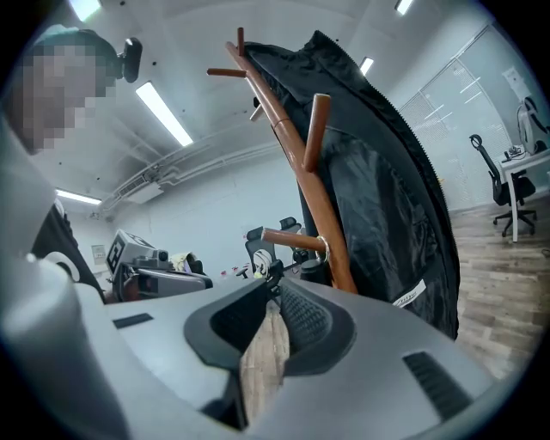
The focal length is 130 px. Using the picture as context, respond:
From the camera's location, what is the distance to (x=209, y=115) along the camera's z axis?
7.257ft

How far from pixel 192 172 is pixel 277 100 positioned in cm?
305.0

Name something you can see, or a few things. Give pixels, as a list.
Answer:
- ring (324, 249)

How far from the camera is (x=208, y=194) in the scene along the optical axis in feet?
9.47

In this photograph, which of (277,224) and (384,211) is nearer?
(384,211)

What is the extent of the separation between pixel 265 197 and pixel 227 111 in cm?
218.4

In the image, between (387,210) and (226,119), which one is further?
(226,119)

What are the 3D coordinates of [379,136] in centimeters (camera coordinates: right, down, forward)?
(11.9, -9.3, 11.0)

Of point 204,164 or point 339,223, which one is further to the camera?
point 204,164

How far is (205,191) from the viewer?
9.472 feet

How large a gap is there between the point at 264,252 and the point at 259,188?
171.0cm

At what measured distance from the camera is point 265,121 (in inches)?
109.41

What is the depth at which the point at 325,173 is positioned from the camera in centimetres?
16.8

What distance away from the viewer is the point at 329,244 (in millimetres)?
165

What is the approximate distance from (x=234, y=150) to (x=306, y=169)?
127.59 inches

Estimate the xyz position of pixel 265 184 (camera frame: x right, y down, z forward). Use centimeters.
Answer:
(-21.2, -78.7, 305.6)

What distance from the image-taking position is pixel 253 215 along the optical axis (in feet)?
9.68

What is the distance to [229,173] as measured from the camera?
2990 millimetres
